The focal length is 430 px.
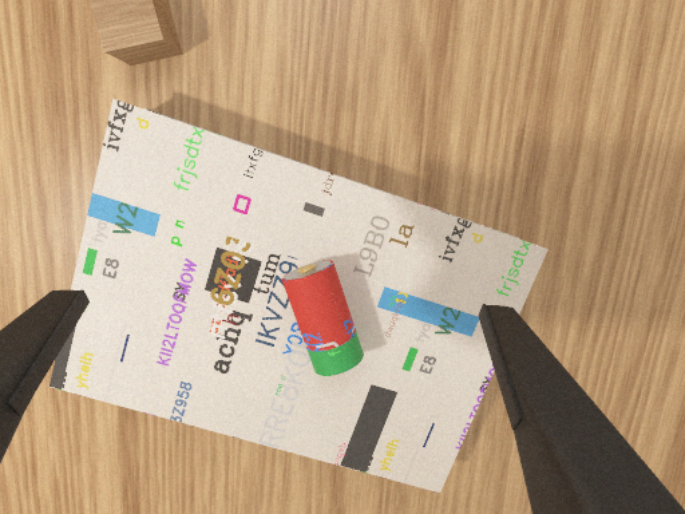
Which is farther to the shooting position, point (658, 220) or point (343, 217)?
point (658, 220)

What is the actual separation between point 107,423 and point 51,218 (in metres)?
0.130

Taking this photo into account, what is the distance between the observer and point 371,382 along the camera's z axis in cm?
23.2

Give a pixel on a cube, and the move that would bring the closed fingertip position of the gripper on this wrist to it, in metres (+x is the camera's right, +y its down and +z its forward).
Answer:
(137, 30), offset (-0.082, -0.115, 0.100)

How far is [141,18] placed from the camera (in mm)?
196

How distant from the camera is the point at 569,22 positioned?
229 millimetres

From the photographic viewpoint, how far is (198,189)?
8.14 inches

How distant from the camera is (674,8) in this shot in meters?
0.230

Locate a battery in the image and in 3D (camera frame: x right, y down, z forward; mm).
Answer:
(324, 317), at (-8, 28, 196)

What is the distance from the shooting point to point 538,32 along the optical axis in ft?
0.753

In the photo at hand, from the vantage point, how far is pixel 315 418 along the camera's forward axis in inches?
9.26

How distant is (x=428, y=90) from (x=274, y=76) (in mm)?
84

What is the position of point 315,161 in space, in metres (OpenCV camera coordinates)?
(-0.015, -0.053, 0.239)

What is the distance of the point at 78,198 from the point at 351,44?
0.172 meters

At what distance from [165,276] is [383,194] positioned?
117 millimetres

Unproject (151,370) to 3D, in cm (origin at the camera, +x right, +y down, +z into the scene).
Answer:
(-10.0, 6.0, 22.6)

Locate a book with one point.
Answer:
(230, 321)

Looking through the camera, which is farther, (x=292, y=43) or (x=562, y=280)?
(x=562, y=280)

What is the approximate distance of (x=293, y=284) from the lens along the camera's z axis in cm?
19.4
